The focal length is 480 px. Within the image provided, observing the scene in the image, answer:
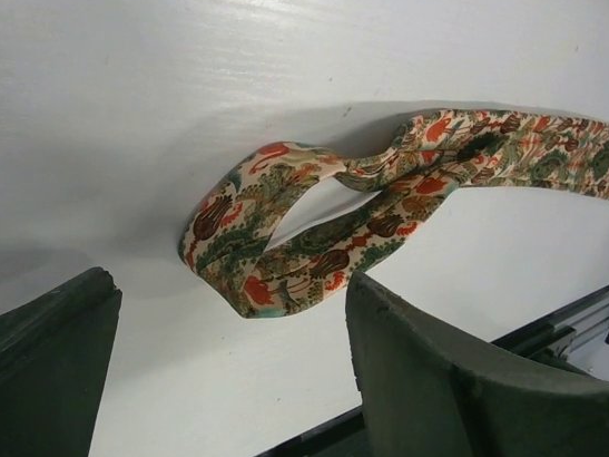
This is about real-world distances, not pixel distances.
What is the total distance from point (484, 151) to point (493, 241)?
11.4 cm

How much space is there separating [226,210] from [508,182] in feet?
0.740

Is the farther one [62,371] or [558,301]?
[558,301]

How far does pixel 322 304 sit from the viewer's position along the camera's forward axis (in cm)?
26.0

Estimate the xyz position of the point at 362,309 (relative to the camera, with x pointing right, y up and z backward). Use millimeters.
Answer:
(14, -21, -128)

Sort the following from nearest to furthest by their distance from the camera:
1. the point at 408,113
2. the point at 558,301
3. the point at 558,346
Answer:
the point at 408,113
the point at 558,301
the point at 558,346

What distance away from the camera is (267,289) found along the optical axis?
7.33 inches

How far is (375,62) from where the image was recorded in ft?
0.713

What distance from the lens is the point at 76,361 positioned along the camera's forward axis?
0.108 m

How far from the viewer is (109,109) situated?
0.143 m

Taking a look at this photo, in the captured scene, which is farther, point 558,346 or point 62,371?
point 558,346

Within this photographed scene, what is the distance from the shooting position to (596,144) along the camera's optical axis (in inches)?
16.08

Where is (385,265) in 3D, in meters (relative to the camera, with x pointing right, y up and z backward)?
(0.046, -0.022, -0.287)

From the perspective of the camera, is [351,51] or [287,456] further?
[287,456]

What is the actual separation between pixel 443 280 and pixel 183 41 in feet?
0.830

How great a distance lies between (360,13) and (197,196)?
100 mm

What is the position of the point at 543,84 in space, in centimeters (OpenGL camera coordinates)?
(15.4, 9.4, -33.1)

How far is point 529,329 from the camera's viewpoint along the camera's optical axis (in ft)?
1.735

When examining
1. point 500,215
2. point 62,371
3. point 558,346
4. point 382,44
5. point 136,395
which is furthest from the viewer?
point 558,346

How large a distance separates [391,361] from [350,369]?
213mm

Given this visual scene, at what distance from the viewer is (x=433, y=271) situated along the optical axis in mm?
330

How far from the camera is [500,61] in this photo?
286 millimetres

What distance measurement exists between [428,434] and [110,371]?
0.455ft
